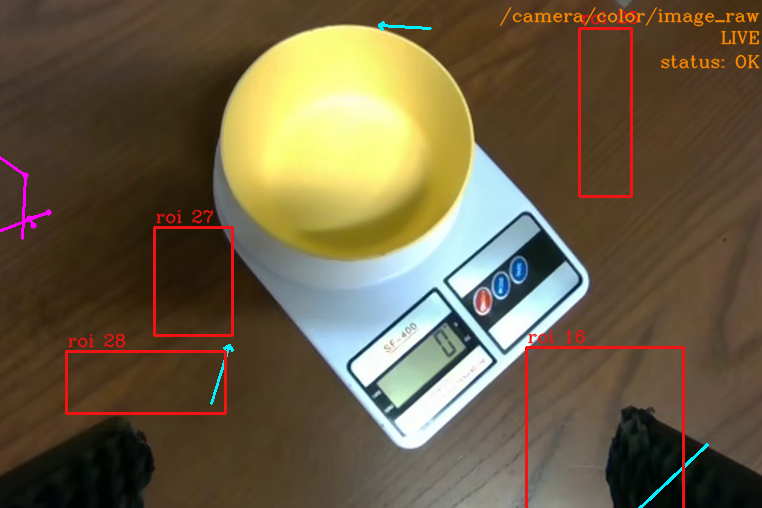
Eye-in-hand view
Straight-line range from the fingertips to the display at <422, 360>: 182 millimeters.
